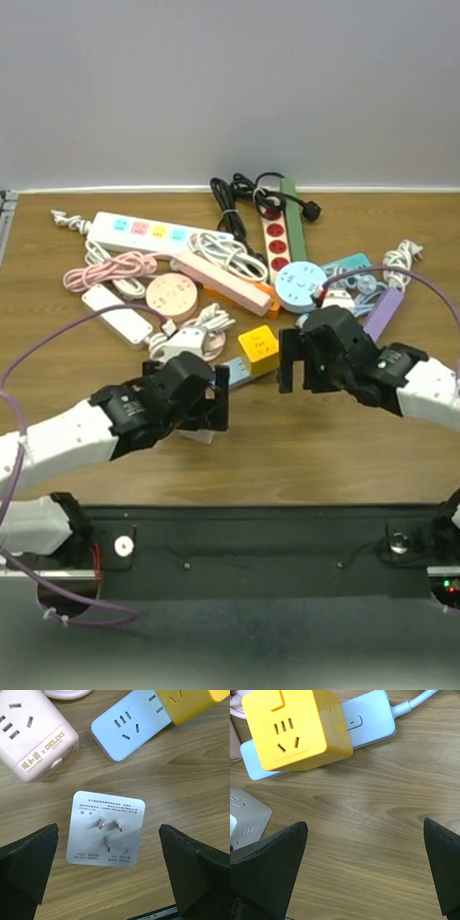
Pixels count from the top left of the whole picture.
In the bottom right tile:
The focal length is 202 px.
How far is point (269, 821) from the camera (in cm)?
26.4
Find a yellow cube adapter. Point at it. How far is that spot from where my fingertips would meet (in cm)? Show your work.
Where the fingertips would meet: at (364, 825), depth: about 14.9 cm
Yellow cube adapter: at (294, 724), depth: about 14.3 cm
Ahead = object depth - fingertip depth = 14.3 - 14.9 = -0.6 cm
Right of the fingertips: about -5.0 cm
Down from the fingertips: about -7.2 cm
Straight-line distance = sqrt(ahead^2 + right^2 + down^2) = sqrt((-0.6)^2 + (-5.0)^2 + (-7.2)^2) = 8.8 cm
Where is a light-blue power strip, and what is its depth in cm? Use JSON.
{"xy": [368, 721], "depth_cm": 18.8}
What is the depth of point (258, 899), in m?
0.087
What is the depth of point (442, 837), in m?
0.108
